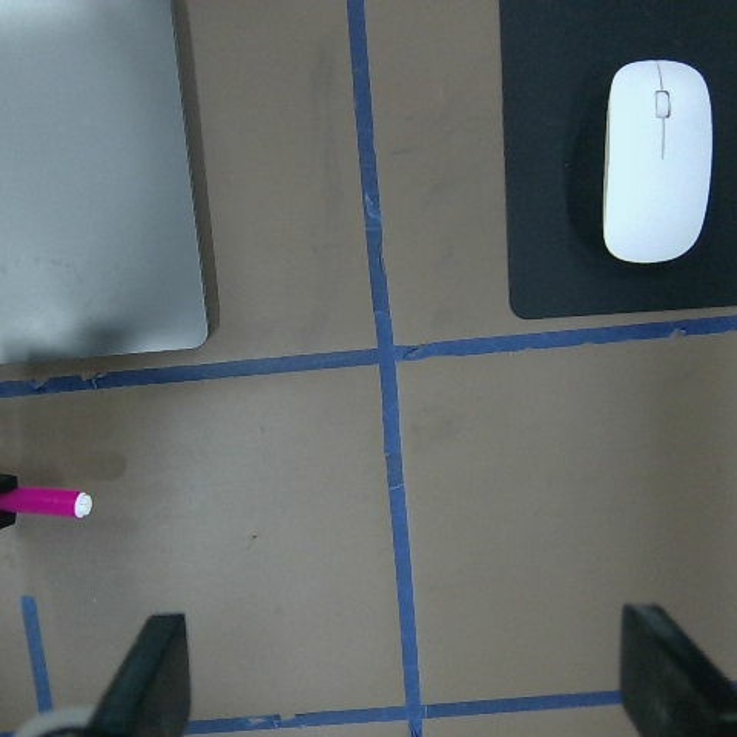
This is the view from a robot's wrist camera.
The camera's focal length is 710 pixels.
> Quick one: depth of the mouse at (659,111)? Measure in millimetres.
Estimated at 393 mm.
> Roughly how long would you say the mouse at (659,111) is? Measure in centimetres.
My estimate is 11.2 cm.
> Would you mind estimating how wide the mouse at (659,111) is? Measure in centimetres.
5.9 cm, roughly.
